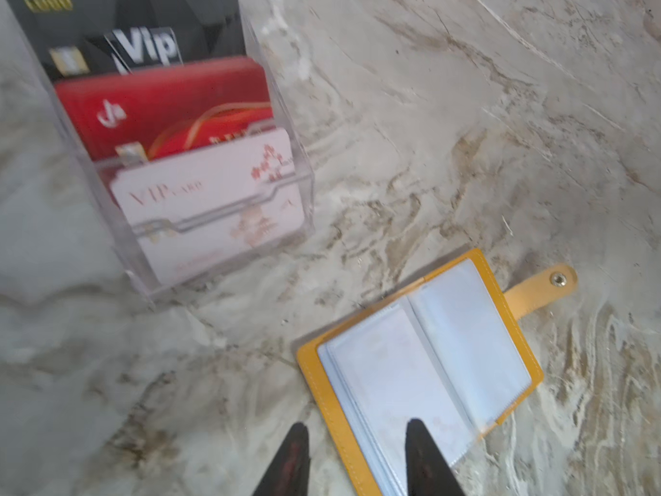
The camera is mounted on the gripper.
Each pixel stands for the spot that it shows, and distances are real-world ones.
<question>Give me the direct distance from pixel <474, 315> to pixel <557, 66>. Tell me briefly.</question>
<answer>Straight line: 0.336 meters.</answer>
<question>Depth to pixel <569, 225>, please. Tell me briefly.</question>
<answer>Roughly 0.294 meters from the viewpoint.</answer>
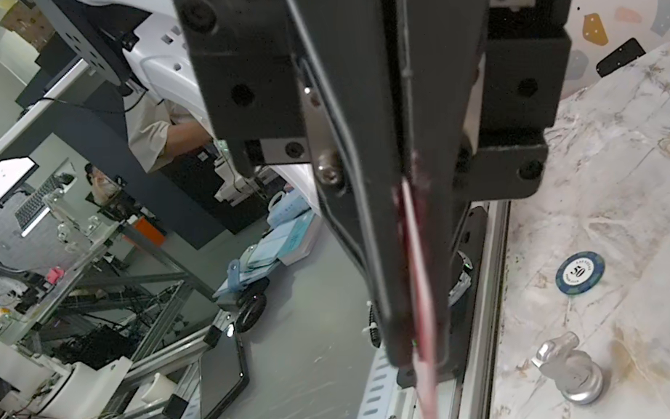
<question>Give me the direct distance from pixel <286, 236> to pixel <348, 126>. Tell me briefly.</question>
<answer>Straight line: 0.764 meters.</answer>
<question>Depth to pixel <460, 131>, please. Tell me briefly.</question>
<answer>Roughly 0.096 meters from the viewpoint.</answer>
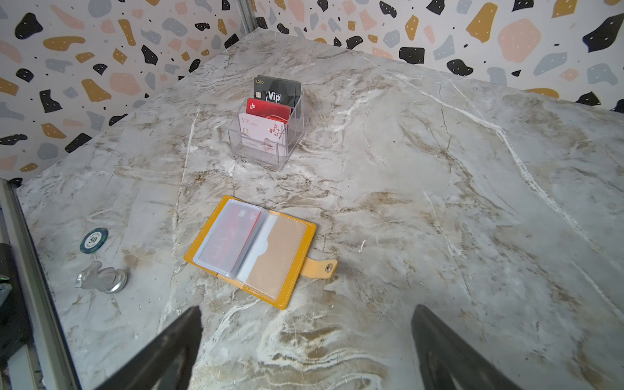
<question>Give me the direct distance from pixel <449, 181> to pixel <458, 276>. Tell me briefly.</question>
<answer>Straight line: 0.126 meters.</answer>
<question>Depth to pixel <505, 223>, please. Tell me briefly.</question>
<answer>Roughly 0.267 meters from the viewpoint.</answer>
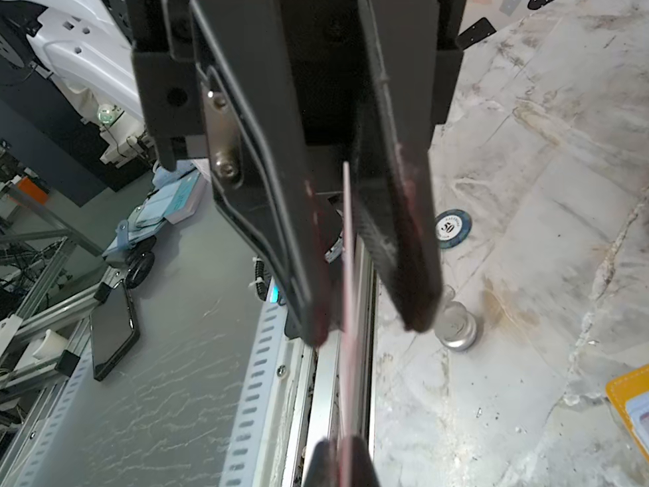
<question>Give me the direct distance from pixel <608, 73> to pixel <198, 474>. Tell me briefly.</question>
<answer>Straight line: 0.493 meters.</answer>
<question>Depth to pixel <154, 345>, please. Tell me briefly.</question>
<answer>Roughly 0.583 meters from the viewpoint.</answer>
